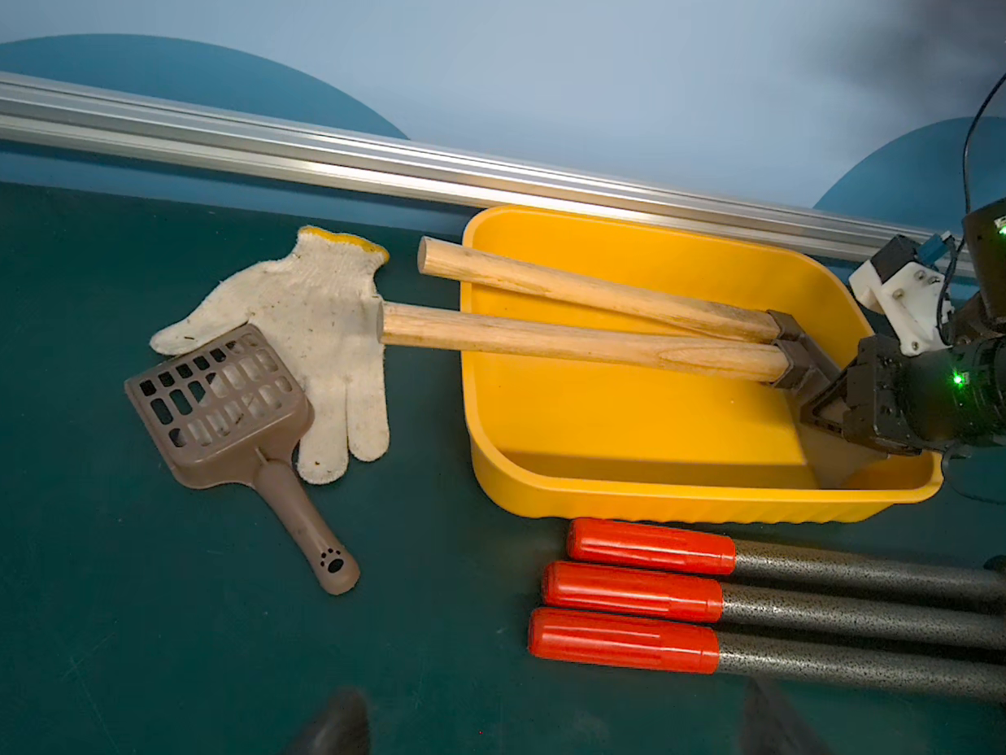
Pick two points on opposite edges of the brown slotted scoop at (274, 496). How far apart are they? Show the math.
Real size ≈ 17.1 cm
Opposite edges: (192, 351), (328, 592)
Size in the image = √((328 − 192)² + (592 − 351)²) = 277 px
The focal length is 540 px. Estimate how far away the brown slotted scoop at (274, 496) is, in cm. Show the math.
Distance from the camera = focal length × real size ÷ size in the image = 540 × 17.1 ÷ 277 = 33.3 cm
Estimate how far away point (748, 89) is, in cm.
46.2
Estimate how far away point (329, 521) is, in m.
0.329
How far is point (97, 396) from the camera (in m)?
0.338
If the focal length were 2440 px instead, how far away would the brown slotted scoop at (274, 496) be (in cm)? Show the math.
Distance from the camera = focal length × real size ÷ size in the image = 2440 × 17.1 ÷ 277 = 150.6 cm
